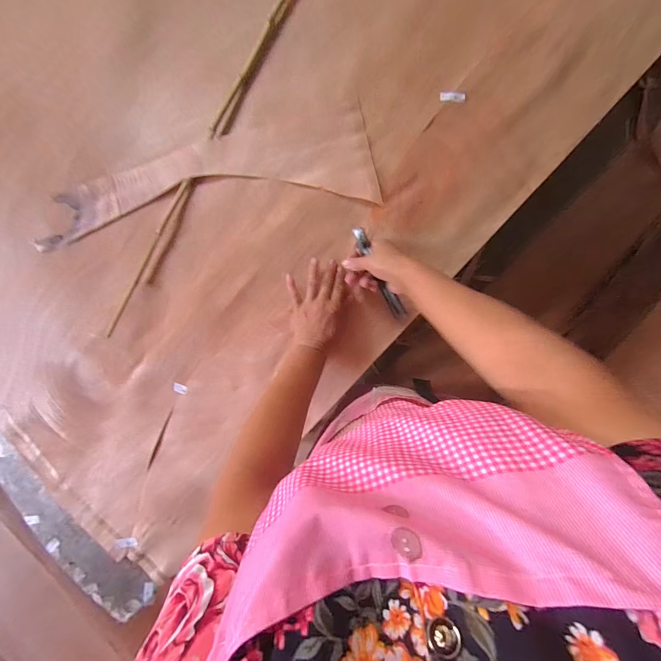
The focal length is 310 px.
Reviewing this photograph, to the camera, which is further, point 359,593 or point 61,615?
point 61,615

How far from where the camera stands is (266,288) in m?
0.510

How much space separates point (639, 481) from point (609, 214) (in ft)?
5.741

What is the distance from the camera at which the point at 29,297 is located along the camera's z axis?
0.552 meters

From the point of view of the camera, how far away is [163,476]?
0.510 meters

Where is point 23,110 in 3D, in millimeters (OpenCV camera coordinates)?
(-570, -408, 568)

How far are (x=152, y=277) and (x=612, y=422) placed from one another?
0.610 m

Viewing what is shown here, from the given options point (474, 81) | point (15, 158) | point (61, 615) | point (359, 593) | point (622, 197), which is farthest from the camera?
point (622, 197)

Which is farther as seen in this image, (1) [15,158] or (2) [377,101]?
(1) [15,158]

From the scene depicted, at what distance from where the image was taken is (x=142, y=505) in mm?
508

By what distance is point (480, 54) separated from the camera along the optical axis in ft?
1.628

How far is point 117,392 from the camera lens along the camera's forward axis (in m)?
0.522

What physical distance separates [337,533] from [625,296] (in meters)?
1.371

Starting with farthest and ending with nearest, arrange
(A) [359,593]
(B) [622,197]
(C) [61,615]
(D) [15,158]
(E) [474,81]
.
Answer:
(B) [622,197], (C) [61,615], (D) [15,158], (E) [474,81], (A) [359,593]

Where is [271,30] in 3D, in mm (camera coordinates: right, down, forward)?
(-100, -511, 521)

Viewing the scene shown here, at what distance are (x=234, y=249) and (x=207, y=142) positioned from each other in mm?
193

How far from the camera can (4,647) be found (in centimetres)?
105.2

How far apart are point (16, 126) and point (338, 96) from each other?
1.967 feet

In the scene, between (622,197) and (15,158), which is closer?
(15,158)

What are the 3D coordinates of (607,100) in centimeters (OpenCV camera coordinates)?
(47.7, -39.6, 52.8)

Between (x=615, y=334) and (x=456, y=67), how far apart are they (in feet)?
3.430

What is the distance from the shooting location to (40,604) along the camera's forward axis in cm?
112.1

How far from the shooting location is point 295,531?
184 mm
